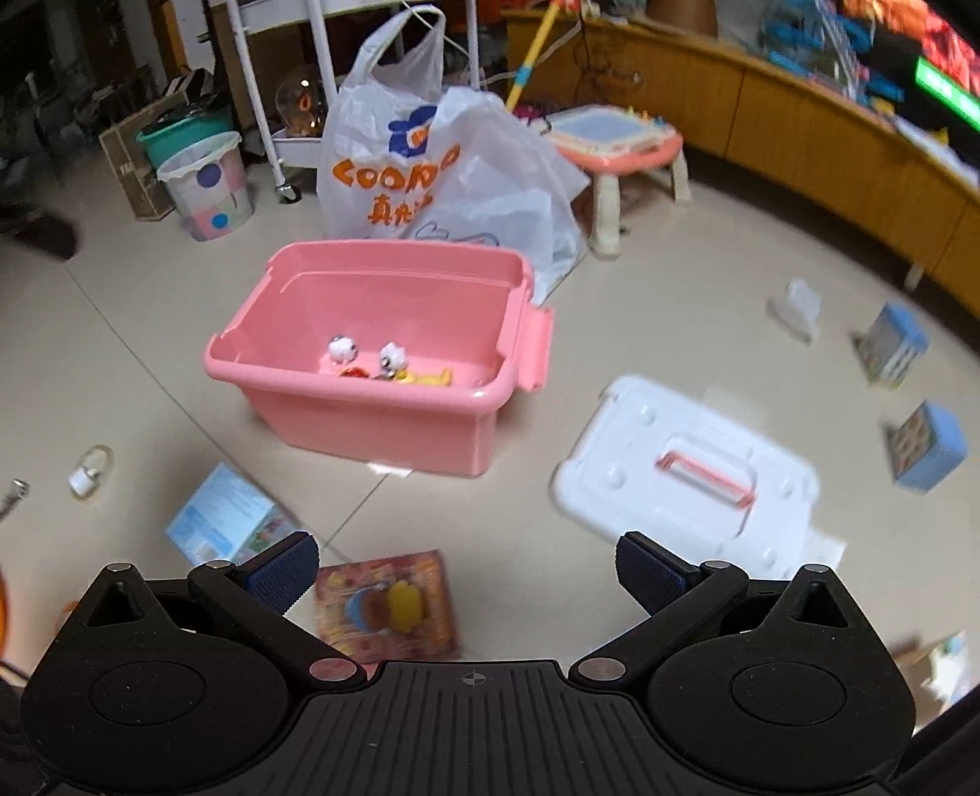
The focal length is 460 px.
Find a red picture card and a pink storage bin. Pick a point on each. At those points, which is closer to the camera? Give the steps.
Red picture card: pixel (386, 607), depth ≈ 34.1 cm
Pink storage bin: pixel (343, 417), depth ≈ 40.2 cm
Comparison: 34.1 < 40.2
Closer to the camera: red picture card
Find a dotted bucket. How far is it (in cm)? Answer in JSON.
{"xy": [206, 184], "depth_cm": 68.9}
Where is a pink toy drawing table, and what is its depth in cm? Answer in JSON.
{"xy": [613, 147], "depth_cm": 59.2}
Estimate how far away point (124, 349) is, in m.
0.637
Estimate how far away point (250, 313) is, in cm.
41.1
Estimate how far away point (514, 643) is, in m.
0.371
